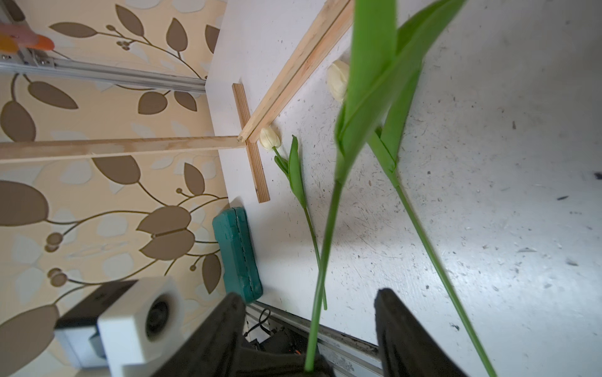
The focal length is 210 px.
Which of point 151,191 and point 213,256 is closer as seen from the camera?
point 151,191

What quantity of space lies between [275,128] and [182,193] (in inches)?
17.81

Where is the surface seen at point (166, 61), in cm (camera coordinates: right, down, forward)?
(-44.0, -36.3, 66.5)

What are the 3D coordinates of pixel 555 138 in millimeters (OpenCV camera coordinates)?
(165, -28, 139)

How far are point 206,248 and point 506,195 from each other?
733 millimetres

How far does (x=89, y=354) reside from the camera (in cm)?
10.9

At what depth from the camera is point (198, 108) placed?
78.9cm

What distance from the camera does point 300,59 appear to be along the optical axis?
10.86 inches

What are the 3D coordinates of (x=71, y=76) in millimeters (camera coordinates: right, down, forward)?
(-672, -287, 601)

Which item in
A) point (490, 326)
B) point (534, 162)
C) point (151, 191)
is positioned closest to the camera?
point (534, 162)

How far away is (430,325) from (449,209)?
12.0 centimetres

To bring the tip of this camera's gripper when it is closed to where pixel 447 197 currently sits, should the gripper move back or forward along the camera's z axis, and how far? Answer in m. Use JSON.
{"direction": "forward", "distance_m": 0.098}

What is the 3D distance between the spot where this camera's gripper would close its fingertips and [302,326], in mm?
391

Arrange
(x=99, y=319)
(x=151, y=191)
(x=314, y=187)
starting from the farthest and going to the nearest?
(x=151, y=191)
(x=314, y=187)
(x=99, y=319)

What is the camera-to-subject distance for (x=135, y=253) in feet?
1.902

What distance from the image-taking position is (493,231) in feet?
0.558

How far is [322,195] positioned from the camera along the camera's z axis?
1.073 feet

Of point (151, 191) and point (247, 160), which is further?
point (151, 191)

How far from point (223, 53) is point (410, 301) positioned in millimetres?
664

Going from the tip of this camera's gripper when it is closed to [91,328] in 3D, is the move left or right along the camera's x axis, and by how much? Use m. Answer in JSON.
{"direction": "left", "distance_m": 0.110}

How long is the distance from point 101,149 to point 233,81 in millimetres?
320

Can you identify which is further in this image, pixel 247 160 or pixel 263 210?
pixel 247 160

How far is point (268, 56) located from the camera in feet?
1.312

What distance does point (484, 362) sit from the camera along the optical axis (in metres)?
0.184

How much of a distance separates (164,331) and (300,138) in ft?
0.934

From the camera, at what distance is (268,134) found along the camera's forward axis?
0.387 meters

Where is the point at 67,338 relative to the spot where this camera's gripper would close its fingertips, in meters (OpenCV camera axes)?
(-0.123, 0.023, 0.012)
